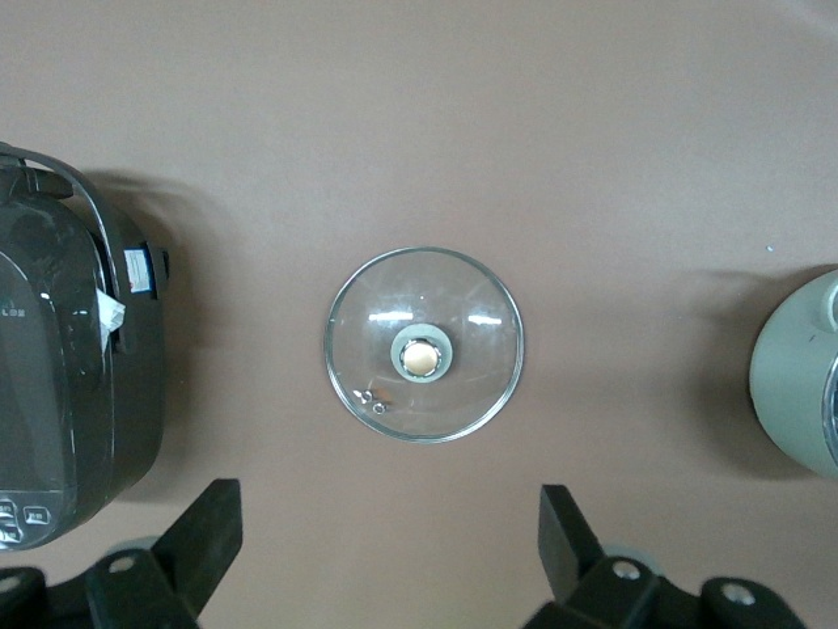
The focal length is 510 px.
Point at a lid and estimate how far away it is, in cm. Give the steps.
Pixel: (423, 328)
Endpoints: (325, 344), (523, 344)
Size in the image = 523 - 325 = 198 px
Real size: about 24.0 cm
Depth = focal length * real size / size in the image = 510 * 24.0 / 198 = 61.8 cm
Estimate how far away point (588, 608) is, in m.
0.089
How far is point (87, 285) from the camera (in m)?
0.456
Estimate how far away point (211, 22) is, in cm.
57.2
